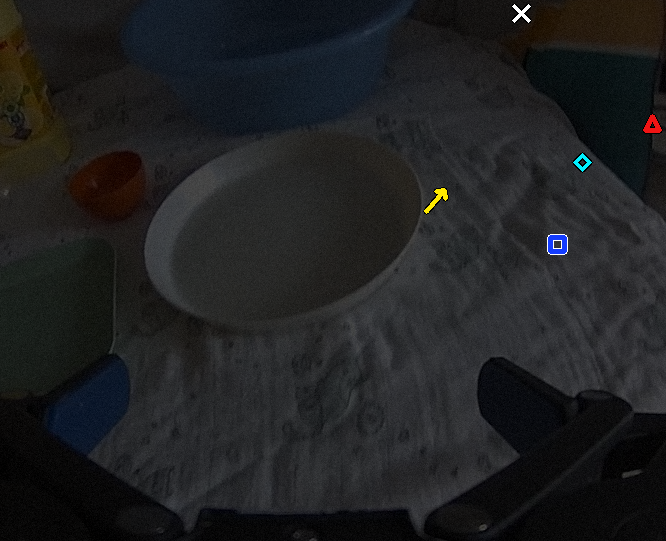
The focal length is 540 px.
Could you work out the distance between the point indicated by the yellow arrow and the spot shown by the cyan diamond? 4.6 in
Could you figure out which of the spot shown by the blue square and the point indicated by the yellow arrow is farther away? the point indicated by the yellow arrow
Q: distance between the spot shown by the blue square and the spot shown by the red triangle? 7.6 in
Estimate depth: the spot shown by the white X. 21.3 in
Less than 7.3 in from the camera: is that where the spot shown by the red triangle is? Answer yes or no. no
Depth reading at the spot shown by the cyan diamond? 15.0 in
